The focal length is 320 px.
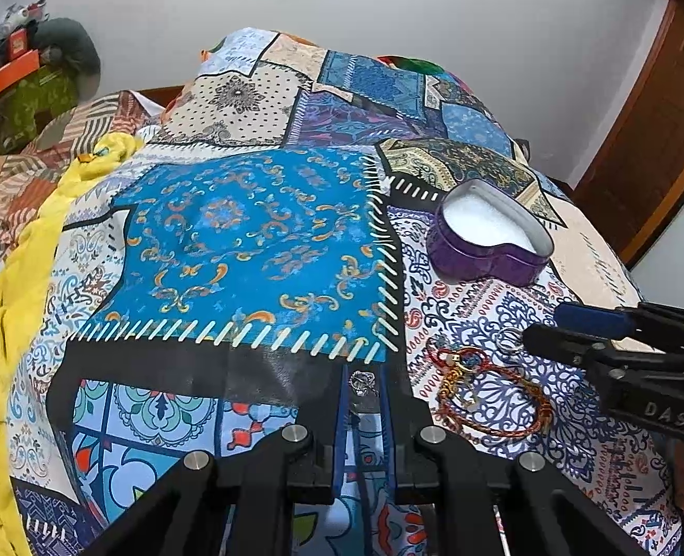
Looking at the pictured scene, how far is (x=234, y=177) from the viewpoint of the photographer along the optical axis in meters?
0.26

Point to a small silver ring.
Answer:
(362, 382)

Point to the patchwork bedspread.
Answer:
(240, 247)

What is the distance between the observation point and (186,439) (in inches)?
4.89

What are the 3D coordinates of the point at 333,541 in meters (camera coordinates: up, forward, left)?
(-0.113, 0.105, 0.006)

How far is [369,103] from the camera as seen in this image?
0.59m

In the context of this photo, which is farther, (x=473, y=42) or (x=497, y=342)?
(x=473, y=42)

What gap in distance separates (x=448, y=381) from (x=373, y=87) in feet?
2.31

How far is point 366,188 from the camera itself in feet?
0.89

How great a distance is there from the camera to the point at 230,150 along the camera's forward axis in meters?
0.42

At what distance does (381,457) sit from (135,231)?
24.5 centimetres

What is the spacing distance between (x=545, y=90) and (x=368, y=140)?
174.5 cm

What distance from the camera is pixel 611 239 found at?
1.46 metres

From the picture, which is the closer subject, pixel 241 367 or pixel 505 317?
pixel 241 367

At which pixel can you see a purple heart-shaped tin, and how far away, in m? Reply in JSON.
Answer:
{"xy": [470, 263], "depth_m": 0.213}

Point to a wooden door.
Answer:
(679, 112)

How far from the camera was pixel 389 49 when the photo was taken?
1219 millimetres

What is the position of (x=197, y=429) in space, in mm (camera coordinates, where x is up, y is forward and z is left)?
(-70, 128, 70)

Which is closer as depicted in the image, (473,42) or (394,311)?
(394,311)

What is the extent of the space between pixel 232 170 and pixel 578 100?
216.2cm

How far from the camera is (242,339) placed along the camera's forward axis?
6.18 inches

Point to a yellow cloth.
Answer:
[15, 279]
